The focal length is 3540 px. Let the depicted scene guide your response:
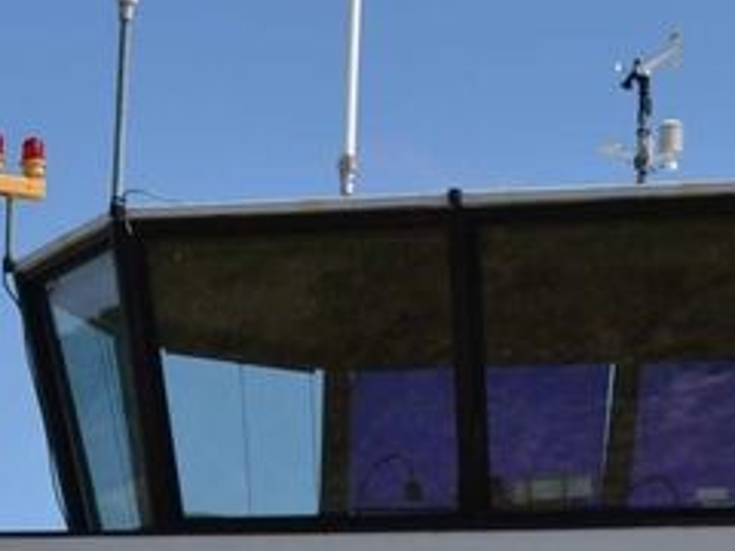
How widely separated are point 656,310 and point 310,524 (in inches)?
92.7

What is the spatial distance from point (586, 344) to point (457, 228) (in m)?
0.99

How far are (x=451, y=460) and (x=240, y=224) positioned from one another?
1.87m

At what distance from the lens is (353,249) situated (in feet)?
67.1

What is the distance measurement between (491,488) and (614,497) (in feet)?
2.36

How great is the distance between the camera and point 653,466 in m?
20.0

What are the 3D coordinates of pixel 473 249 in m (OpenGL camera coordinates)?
(0.60, 0.15, -20.19)

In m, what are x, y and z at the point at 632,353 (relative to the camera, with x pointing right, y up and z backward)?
(1.51, -0.45, -20.18)

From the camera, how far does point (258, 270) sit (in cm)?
2075

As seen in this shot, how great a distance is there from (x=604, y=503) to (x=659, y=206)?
1714 mm

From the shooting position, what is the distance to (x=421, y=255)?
800 inches

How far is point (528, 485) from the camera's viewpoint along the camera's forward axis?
2013 cm

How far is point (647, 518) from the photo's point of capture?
19.8m

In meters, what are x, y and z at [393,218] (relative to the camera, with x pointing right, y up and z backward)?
(0.15, 0.32, -20.28)

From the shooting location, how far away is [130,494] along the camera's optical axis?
21.2 meters

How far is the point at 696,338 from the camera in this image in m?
20.0

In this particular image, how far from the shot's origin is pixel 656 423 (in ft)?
66.0

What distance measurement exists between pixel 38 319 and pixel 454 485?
125 inches
